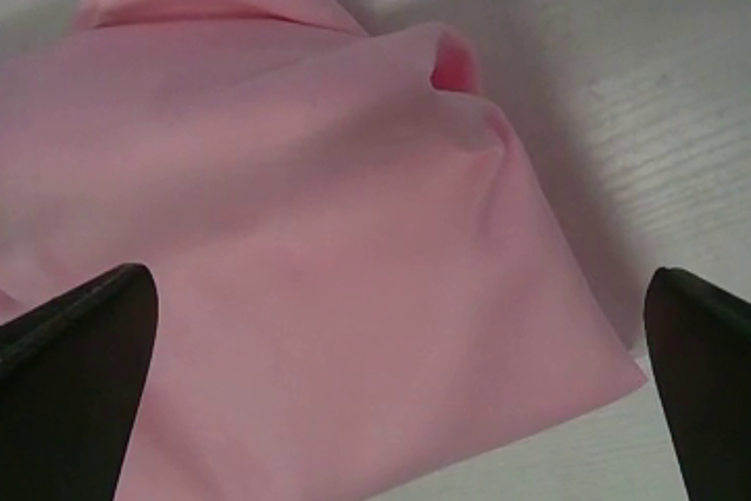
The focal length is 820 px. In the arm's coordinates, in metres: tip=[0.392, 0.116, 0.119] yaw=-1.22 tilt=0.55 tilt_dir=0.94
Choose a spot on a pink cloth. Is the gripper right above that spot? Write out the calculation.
Pink cloth: pixel (378, 316)
Where the gripper would land: (467, 149)
Offset right in the picture ≈ -0.025 m
Offset up in the picture ≈ -0.057 m
Picture right, in the arm's axes = (cos(yaw), sin(yaw)) = (cos(-1.22), sin(-1.22)) = (0.344, -0.939)
Picture up, in the arm's axes = (-sin(yaw), cos(yaw)) = (0.939, 0.344)
Move = offset right · picture right + offset up · picture up = -0.025 · (0.344, -0.939) + (-0.057) · (0.939, 0.344) = (-0.062, 0.004) m
Goal = tip + move = (0.392, 0.116) + (-0.062, 0.004) = (0.330, 0.120) m
Length of the move = √((-0.062)² + 0.004²) = 0.062 m
Lined up (within 0.02 m)? 0.062 ≥ 0.02, so no
